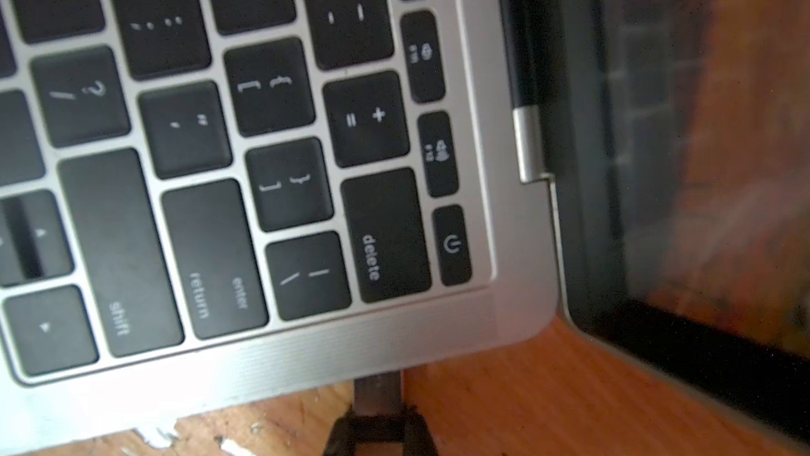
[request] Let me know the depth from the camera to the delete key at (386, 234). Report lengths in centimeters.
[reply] around 8.2 cm
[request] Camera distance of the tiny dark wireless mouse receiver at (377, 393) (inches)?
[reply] around 3.6 in
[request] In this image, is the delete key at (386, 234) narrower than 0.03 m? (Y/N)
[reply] Y
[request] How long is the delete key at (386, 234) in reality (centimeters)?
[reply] around 2.6 cm
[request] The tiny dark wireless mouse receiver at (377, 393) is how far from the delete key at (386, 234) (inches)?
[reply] around 1.5 in
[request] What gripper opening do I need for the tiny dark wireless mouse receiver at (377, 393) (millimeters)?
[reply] around 12 mm
